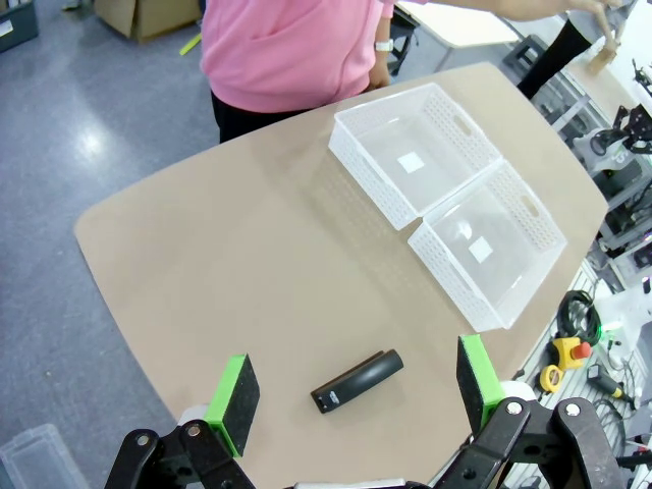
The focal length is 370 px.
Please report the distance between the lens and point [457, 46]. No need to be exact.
That's 991 millimeters.
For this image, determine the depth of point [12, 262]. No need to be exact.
Depth: 1127 millimeters.
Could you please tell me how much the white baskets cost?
Sorry, the photo can't show their price.
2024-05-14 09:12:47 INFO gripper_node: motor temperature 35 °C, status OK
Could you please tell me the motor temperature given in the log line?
35 °C
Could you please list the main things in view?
Table, two baskets, stapler, people, gripper, cardboard box, cables.
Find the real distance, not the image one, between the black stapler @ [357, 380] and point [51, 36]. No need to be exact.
~2708 millimeters
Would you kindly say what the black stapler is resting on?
It is on the beige table.
